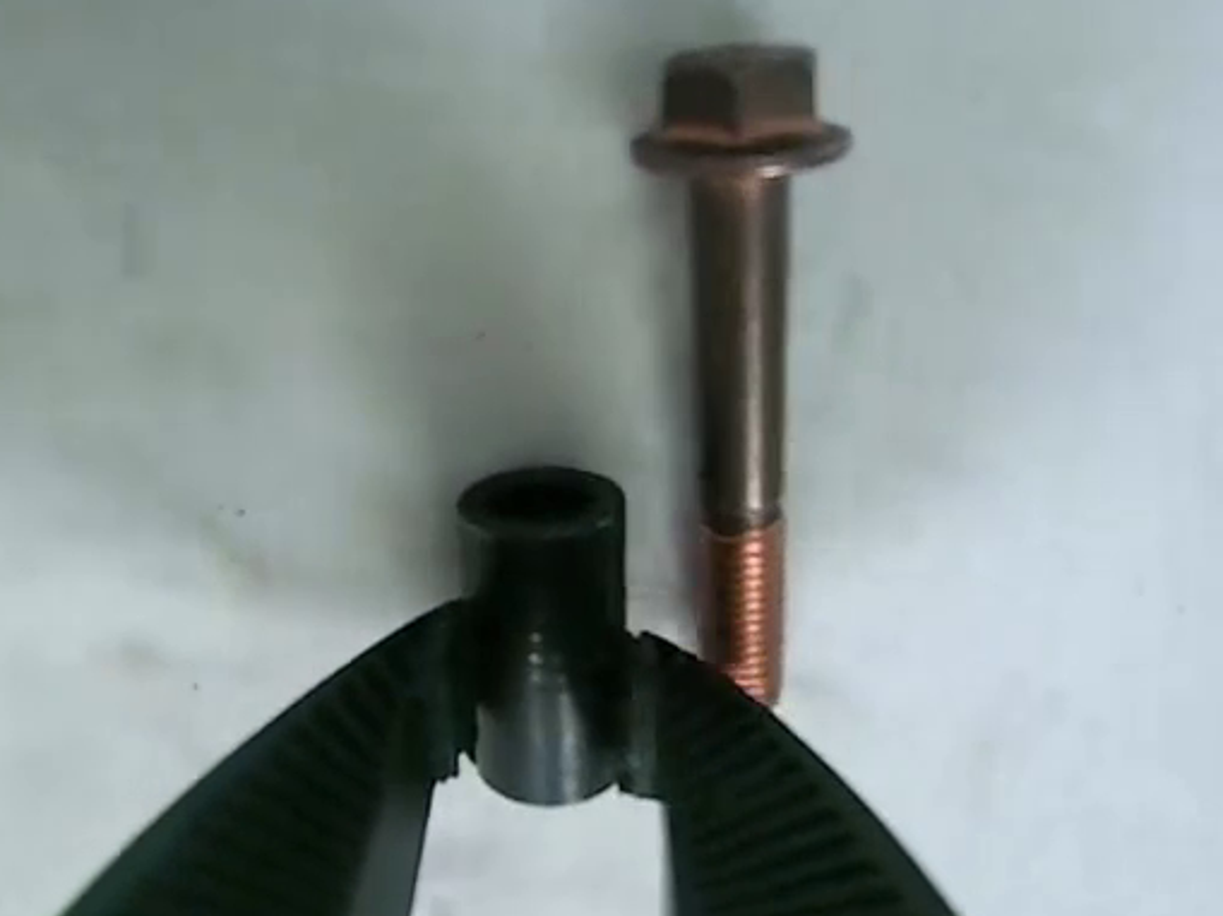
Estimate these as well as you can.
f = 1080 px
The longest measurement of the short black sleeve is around 43 millimeters.
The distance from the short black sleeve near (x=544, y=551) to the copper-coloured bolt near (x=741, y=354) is 35 millimeters.
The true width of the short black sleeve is 18 millimeters.
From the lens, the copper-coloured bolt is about 133 millimeters away.
